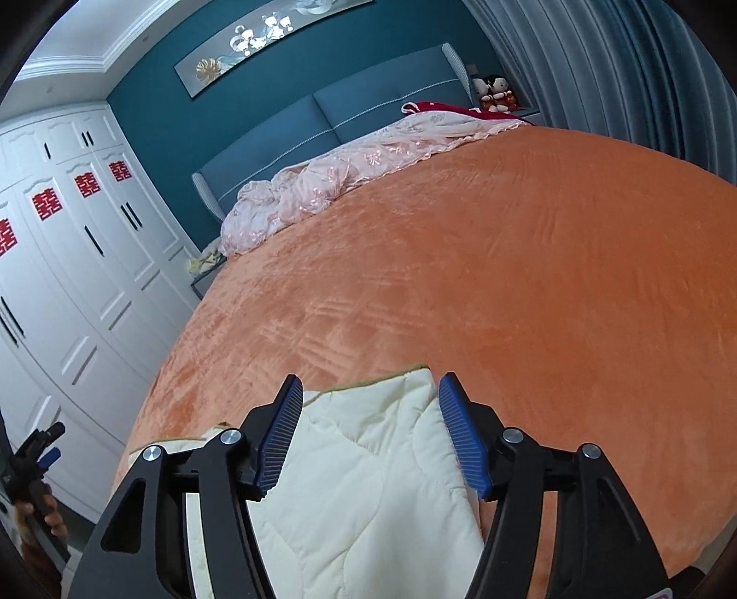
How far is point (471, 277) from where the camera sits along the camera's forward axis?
1.338 ft

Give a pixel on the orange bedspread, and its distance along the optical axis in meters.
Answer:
(507,277), 0.370 meters

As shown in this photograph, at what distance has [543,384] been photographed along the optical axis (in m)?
0.233

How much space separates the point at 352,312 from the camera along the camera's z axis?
488mm

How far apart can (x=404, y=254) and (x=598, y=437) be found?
1.518 feet

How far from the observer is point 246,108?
1.420 meters

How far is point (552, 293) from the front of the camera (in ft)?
1.009

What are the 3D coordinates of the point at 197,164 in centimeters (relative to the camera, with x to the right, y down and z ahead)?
(-124.5, -105.1, 158.9)

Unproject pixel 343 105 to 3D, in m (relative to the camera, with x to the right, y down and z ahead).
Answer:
(-0.160, -1.262, 1.426)

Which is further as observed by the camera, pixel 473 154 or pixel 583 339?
pixel 473 154

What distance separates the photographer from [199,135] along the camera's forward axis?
1476 mm

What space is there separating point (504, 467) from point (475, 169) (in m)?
0.912

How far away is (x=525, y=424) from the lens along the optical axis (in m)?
0.216

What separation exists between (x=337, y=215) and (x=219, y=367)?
27.91 inches

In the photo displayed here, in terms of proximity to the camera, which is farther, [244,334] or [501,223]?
[244,334]

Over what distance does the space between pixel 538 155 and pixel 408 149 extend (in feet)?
2.287

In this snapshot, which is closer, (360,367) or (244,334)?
(360,367)

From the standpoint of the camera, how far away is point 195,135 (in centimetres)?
147.1
